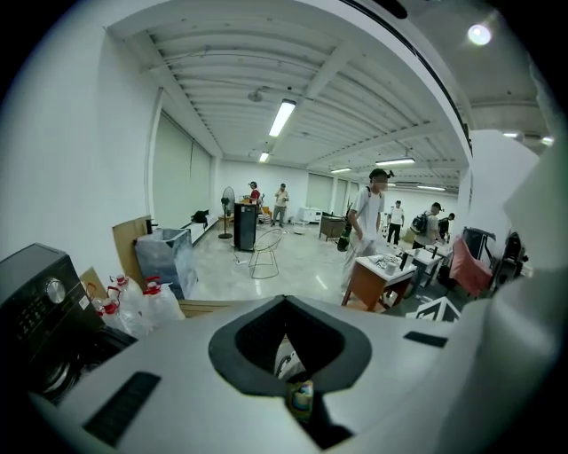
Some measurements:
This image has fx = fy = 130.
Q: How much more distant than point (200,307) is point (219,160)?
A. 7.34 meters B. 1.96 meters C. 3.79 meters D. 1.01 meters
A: C
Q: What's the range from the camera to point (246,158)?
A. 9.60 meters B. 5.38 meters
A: B
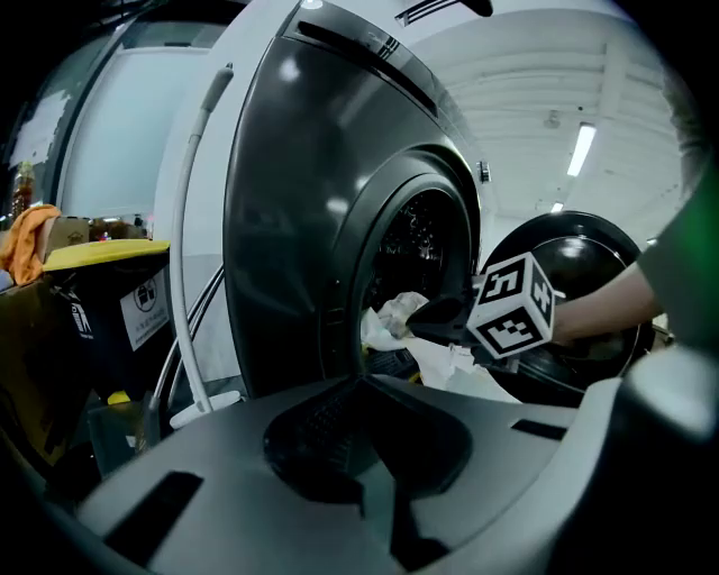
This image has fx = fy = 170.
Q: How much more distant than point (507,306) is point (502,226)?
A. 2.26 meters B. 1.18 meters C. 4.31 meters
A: C
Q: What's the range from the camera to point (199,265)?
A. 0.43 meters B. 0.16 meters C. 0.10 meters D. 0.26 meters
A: A
